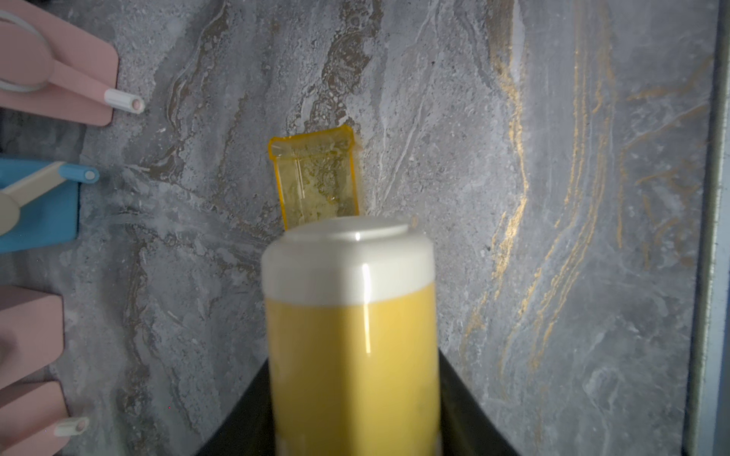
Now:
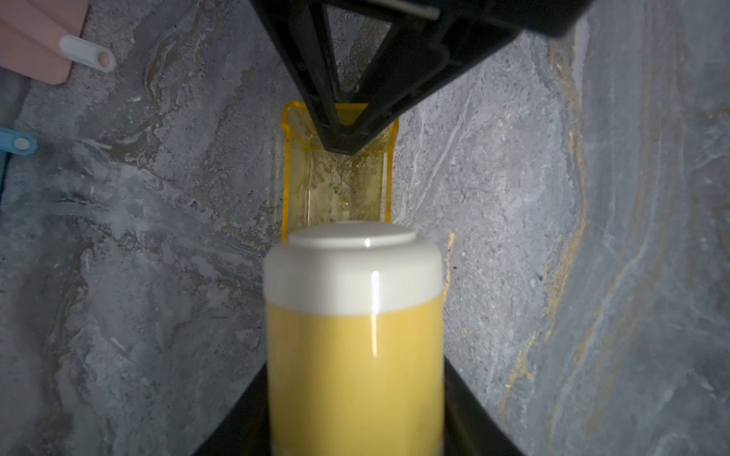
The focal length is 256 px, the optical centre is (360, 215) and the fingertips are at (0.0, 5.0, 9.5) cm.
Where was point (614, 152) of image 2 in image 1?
[550, 138]
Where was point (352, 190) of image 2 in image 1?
[332, 188]
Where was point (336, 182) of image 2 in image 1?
[319, 183]
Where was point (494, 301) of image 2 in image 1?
[451, 269]
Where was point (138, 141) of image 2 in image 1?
[168, 163]
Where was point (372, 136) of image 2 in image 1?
[344, 143]
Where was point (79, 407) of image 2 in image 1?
[152, 360]
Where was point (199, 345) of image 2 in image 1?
[229, 313]
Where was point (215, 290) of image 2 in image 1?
[236, 272]
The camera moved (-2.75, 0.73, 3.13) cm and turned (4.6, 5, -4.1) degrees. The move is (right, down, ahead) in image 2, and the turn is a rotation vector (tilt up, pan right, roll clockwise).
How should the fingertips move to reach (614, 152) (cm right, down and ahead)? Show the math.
Match in image 1: (550, 138)
Lens distortion: small
Without the rotation = (550, 138) rotated by (-4.6, -5, 4.1) degrees = (518, 176)
Shift in x = 518 − 614 = -96 px
Pixels from centre = 518 − 360 = 158 px
Depth = (focal length × move right − pixels from centre × move ahead) ÷ shift = (256 × (-2.75) − 158 × 3.13) ÷ (-96) = (-704 − 494.54) ÷ (-96) = -1198.54 ÷ (-96) = 12.5 cm
Right of the camera ≈ 12.5 cm
Down from the camera ≈ -2.9 cm
From the fingertips = (right, down, depth) − fingertips = (12.5, -2.9, 12.5) − (0.0, 5.0, 9.5) = (12.5, -7.9, 3.0) cm
Between the fingers? no
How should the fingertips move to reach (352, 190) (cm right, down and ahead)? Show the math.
Match in image 1: (332, 188)
Lens distortion: small
Without the rotation = (332, 188) rotated by (-4.6, -5, 4.1) degrees = (311, 206)
Shift in x = 311 − 352 = -41 px
Pixels from centre = 311 − 360 = -49 px
Depth = (focal length × move right − pixels from centre × move ahead) ÷ shift = (256 × (-2.75) − (-49) × 3.13) ÷ (-41) = (-704 − (-153.37)) ÷ (-41) = -550.63 ÷ (-41) = 13.4 cm
Right of the camera = (x − centre x) × depth ÷ focal length = (352 − 360) × 13.4 ÷ 256 = -0.4 cm
Down from the camera = (y − centre y) × depth ÷ focal length = (190 − 215) × 13.4 ÷ 256 = -1.3 cm
From the fingertips = (right, down, depth) − fingertips = (-0.4, -1.3, 13.4) − (0.0, 5.0, 9.5) = (-0.4, -6.3, 3.9) cm
Between the fingers? no
